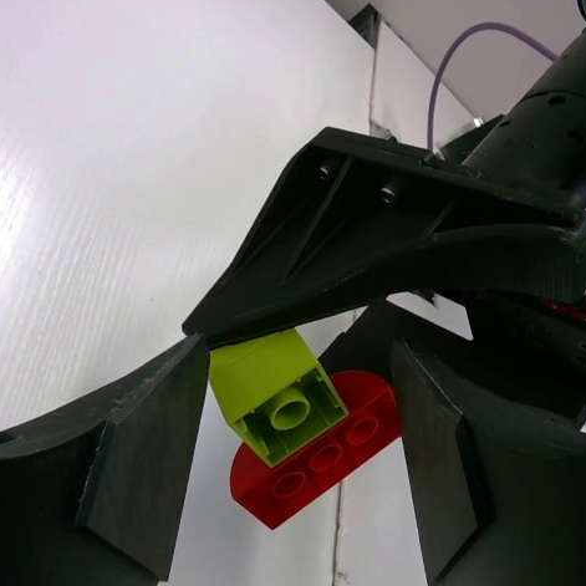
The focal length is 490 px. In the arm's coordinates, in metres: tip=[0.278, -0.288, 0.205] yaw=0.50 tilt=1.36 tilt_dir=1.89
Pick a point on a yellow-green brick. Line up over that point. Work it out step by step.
Yellow-green brick: pixel (280, 402)
Where the gripper would land: (287, 352)
Error right in the image ≈ -0.002 m
Error up in the image ≈ -0.016 m
Image right, in the arm's axes = (cos(yaw), sin(yaw)) = (cos(0.50), sin(0.50)) = (0.878, 0.479)
Image up, in the arm's axes = (-sin(yaw), cos(yaw)) = (-0.479, 0.878)
Move = error right × image right + error up × image up = -0.002 × (0.878, 0.479) + (-0.016) × (-0.479, 0.878) = (0.006, -0.015) m
Goal = tip + move = (0.278, -0.288) + (0.006, -0.015) = (0.284, -0.303) m
Length of the move = √(0.006² + (-0.015)²) = 0.016 m
Lined up before the move (within 0.02 m)? 0.016 < 0.02, so yes
